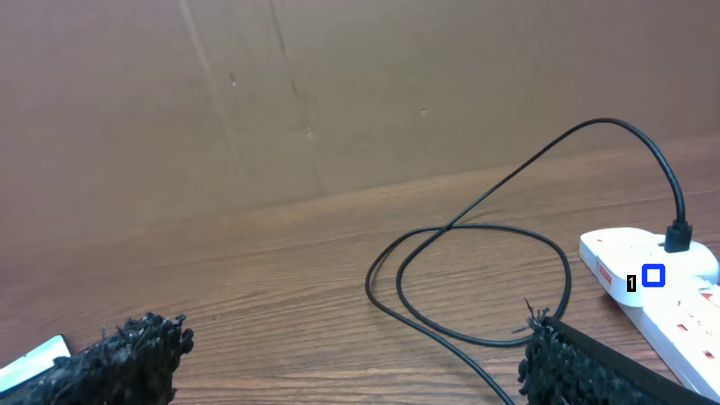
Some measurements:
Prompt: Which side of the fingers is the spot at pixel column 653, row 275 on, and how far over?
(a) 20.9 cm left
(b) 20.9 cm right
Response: (b) 20.9 cm right

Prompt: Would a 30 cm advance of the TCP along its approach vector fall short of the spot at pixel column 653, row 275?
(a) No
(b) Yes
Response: (a) No

